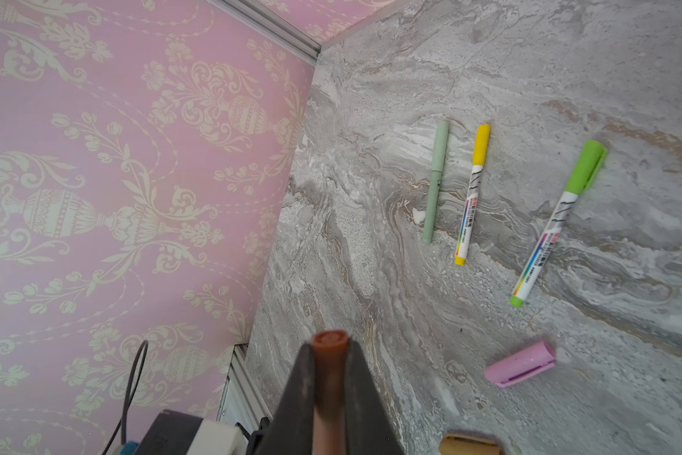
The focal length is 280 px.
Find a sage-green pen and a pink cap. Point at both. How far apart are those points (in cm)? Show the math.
Sage-green pen: pixel (440, 144), depth ≈ 33.6 cm
Pink cap: pixel (535, 359), depth ≈ 22.4 cm
Offset across the image ≈ 18.3 cm
Depth offset = 33.6 − 22.4 = 11.2 cm
Straight-line distance = √(offset across the image² + depth offset²) = √(18.3² + 11.2²) = 21.5 cm
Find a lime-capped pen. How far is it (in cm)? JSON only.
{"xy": [593, 154], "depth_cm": 22.2}
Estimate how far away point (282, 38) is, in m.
0.682
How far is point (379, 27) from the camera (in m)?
0.506
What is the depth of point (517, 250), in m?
0.259
